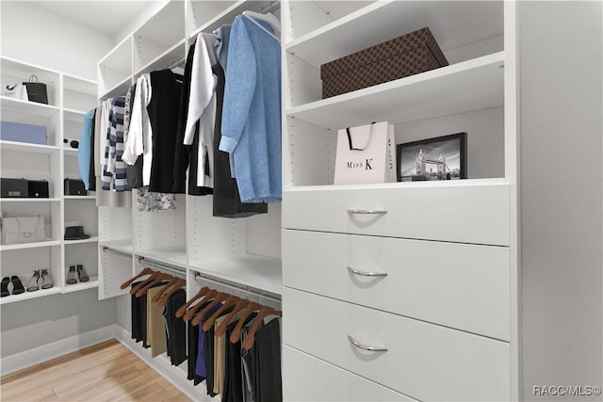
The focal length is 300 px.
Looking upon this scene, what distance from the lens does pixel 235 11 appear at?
1.44 m

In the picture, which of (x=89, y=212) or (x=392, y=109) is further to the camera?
(x=89, y=212)

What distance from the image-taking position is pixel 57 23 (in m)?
2.64

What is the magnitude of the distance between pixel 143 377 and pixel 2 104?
90.0 inches

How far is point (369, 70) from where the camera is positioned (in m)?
1.03

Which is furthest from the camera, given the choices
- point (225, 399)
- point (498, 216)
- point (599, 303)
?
point (225, 399)

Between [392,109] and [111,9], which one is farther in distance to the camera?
[111,9]

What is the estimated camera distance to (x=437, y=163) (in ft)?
3.59

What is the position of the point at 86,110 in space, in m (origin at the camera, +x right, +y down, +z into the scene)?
(-2.03, -0.85, 2.83)

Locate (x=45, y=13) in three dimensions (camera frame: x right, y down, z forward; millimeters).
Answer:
(-2199, -1612, 2572)

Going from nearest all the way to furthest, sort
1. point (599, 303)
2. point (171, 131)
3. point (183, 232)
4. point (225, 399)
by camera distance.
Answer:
1. point (599, 303)
2. point (225, 399)
3. point (171, 131)
4. point (183, 232)

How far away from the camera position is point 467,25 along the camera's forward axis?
1044 mm

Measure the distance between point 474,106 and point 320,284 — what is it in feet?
2.77

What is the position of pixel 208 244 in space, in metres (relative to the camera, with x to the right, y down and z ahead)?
(-0.54, 0.25, 1.74)

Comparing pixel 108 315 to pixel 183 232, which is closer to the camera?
pixel 183 232

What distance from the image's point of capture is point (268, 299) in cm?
158

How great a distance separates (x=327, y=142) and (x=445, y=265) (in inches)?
32.0

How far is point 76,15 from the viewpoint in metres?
2.65

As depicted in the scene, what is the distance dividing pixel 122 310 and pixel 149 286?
1253 mm

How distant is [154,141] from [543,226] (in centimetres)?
178

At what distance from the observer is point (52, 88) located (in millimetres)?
2490

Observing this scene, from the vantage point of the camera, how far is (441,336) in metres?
0.78

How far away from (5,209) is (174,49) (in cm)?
192
